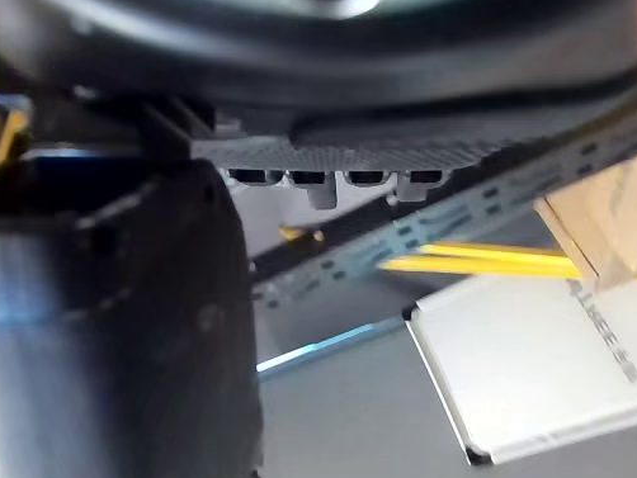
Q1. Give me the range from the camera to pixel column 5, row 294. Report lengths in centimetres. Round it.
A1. about 4 centimetres

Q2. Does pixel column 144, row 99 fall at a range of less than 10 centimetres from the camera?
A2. yes

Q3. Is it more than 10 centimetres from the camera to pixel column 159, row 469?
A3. no

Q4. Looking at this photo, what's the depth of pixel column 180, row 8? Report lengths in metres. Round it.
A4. about 0.05 metres

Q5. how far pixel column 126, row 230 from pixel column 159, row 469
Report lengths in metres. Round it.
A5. about 0.03 metres

